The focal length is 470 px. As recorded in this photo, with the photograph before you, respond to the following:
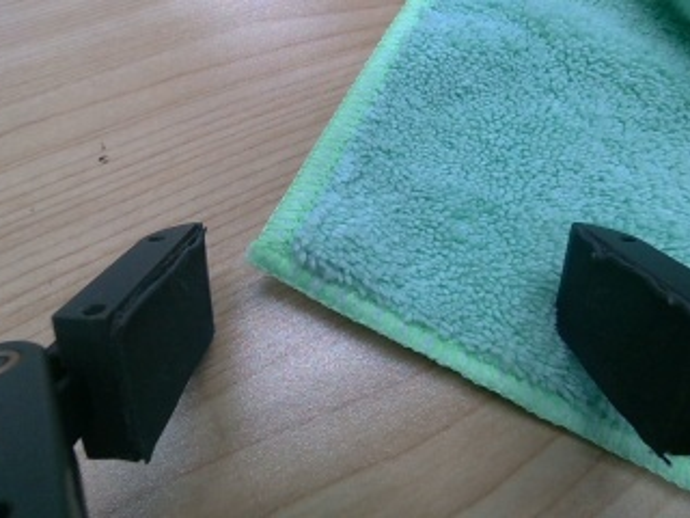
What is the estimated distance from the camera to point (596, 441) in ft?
0.287

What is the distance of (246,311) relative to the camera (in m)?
0.105

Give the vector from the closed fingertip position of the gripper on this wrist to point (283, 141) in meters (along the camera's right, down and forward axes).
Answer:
(-0.029, -0.033, 0.012)

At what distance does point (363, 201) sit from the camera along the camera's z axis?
100 mm

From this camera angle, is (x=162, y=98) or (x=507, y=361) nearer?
(x=507, y=361)

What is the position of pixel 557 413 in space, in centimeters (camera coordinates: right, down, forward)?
(4.0, 2.9, 8.7)

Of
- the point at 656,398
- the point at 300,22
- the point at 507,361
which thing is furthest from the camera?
the point at 300,22

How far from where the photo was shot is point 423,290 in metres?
0.093

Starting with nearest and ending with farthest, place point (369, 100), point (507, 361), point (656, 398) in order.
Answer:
1. point (656, 398)
2. point (507, 361)
3. point (369, 100)

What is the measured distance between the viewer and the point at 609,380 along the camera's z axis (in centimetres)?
7.5

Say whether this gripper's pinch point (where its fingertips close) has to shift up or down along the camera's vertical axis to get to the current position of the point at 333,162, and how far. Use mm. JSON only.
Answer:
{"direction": "up", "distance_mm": 23}

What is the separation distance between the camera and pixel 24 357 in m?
0.062

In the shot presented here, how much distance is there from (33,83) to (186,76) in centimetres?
4.2

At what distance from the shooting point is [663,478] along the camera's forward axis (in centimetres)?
8.1

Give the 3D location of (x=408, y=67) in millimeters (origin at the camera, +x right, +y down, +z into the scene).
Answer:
(16, -48, 117)

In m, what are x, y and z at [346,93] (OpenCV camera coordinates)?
(0.000, -0.044, 0.126)

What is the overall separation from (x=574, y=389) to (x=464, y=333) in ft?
0.073

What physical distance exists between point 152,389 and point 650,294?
0.242 ft

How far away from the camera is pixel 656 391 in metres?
0.065

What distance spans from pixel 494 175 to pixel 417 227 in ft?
0.074

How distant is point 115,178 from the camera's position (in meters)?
0.119

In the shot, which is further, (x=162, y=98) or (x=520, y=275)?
(x=162, y=98)

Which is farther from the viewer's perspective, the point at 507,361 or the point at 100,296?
the point at 507,361

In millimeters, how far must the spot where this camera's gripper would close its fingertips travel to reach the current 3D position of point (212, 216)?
46

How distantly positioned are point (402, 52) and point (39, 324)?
0.352 feet

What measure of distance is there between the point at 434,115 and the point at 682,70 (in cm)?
7.3

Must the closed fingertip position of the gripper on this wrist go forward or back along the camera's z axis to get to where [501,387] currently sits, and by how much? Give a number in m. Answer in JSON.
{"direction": "back", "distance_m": 0.023}
